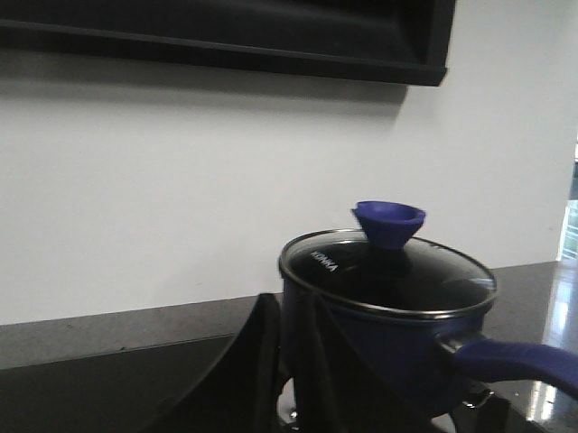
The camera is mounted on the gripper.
1. Is the rounded blue lid knob narrow enough to grasp if the fingers open to 80 millimeters? Return a boolean.
true
2. In camera terms, the target is the rounded blue lid knob at (388, 223): what left/right, up/down and forward/back move should the pot at (410, 299) make to get there? Measure in millimetres. Count right and up and forward as positive.
[-7, 49, 34]
